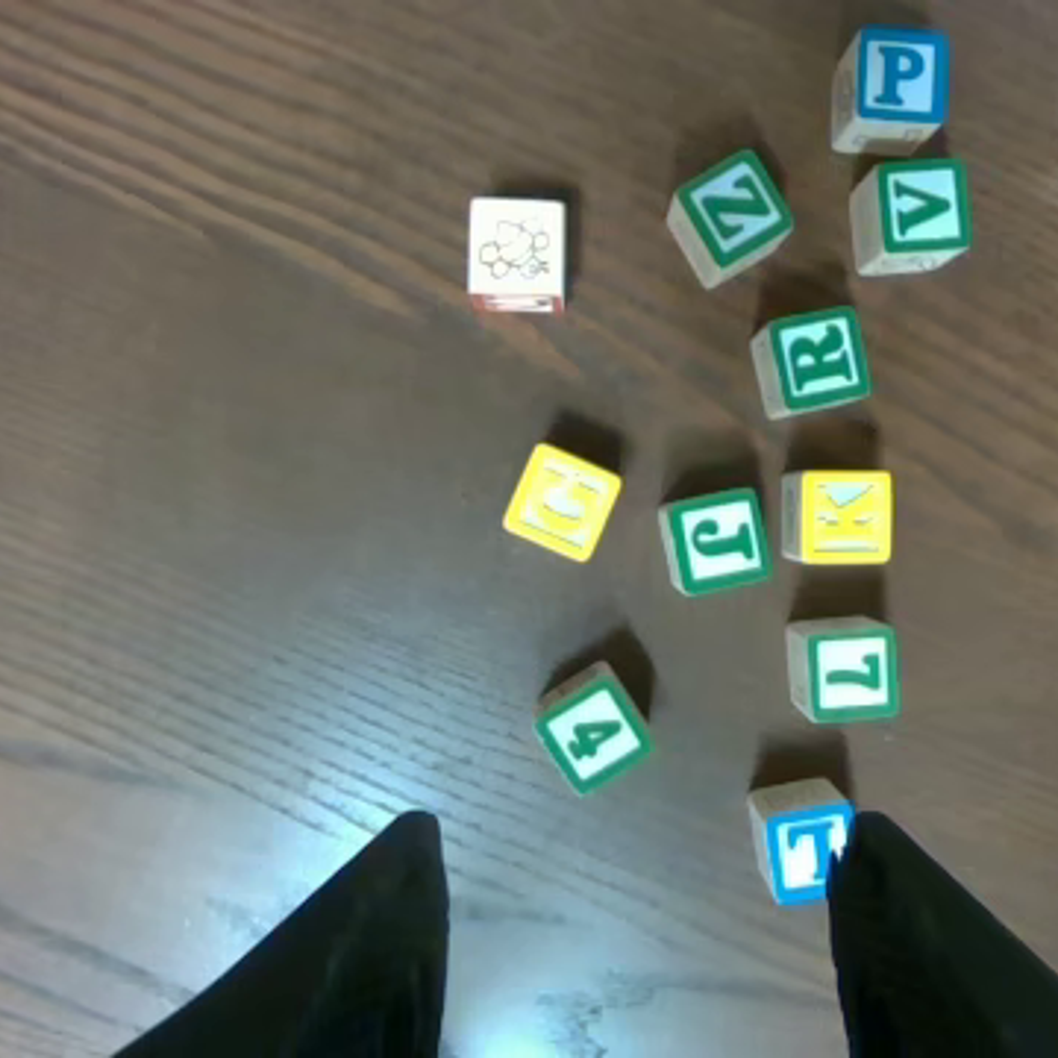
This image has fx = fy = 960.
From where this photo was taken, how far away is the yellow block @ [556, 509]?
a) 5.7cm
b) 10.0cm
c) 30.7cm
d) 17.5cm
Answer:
c) 30.7cm
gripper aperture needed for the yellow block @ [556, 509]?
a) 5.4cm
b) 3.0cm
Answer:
b) 3.0cm
